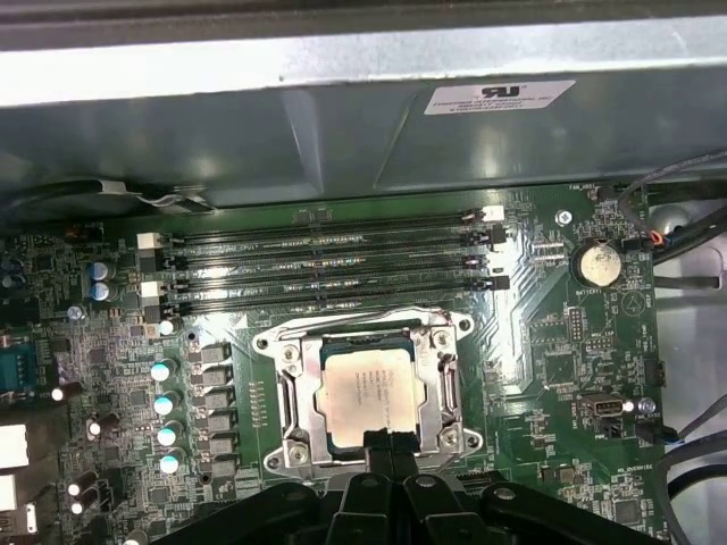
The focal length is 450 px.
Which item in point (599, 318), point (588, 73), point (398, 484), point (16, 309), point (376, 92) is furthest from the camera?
point (599, 318)

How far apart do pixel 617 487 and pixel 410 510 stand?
6.74 inches

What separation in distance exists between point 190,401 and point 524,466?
0.16 m

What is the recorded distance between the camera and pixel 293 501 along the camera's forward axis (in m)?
0.10

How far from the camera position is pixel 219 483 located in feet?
0.69

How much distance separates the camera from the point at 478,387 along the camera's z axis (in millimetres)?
216

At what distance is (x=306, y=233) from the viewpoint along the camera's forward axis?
8.20 inches

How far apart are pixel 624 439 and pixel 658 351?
0.05m

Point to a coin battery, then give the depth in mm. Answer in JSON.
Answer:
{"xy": [598, 262], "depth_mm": 212}

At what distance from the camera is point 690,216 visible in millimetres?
234

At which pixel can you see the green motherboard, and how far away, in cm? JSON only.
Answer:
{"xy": [545, 375], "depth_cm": 21.8}

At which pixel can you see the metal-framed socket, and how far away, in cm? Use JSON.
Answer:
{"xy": [289, 392], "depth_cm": 20.6}

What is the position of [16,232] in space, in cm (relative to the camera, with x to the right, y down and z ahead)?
(-15.9, -2.1, 20.3)

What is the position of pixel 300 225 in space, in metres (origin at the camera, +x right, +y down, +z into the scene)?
(-0.029, -0.024, 0.208)

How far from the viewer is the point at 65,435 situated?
20.3 centimetres

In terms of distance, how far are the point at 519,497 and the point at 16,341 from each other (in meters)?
0.22

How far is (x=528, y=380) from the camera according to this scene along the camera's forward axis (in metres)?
0.22

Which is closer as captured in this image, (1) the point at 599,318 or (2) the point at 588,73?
(2) the point at 588,73

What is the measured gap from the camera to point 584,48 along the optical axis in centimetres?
6.1

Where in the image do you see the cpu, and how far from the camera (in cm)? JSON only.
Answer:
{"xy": [370, 394], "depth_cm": 20.5}

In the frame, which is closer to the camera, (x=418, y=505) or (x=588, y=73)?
(x=588, y=73)
